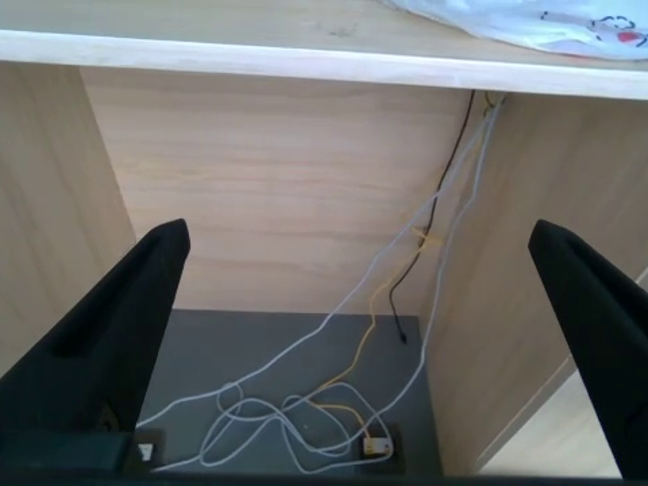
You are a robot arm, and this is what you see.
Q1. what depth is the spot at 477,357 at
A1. 786 millimetres, roughly.

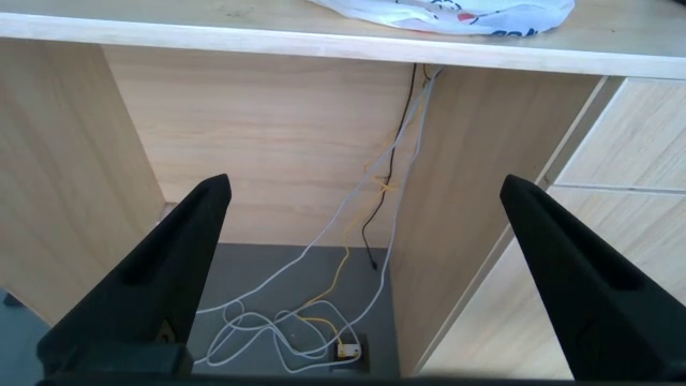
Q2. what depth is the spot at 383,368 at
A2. 962 millimetres, roughly.

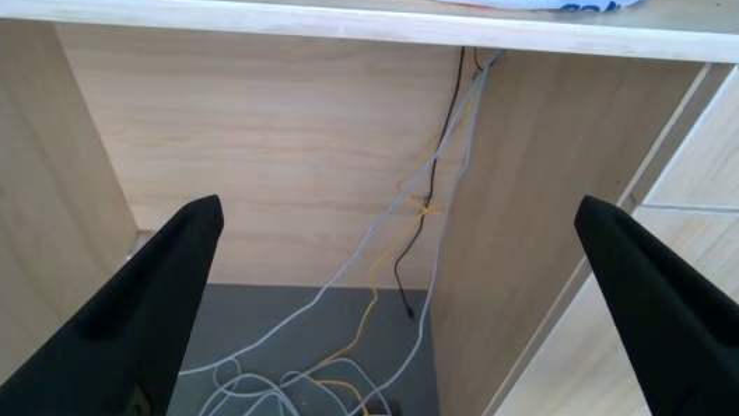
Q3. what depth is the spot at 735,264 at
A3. 450 millimetres, roughly.

